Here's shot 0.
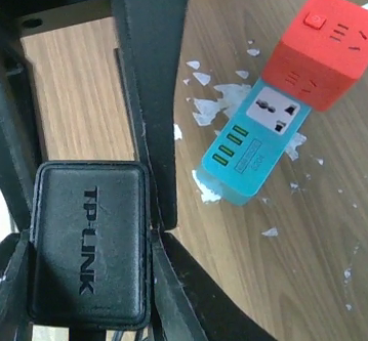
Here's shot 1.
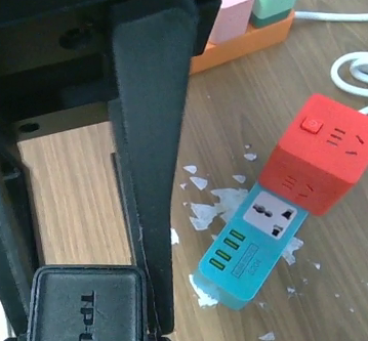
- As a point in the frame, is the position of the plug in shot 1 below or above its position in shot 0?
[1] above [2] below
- [2]
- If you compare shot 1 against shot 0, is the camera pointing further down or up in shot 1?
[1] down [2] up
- [2]
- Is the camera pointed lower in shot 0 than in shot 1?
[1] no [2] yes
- [2]
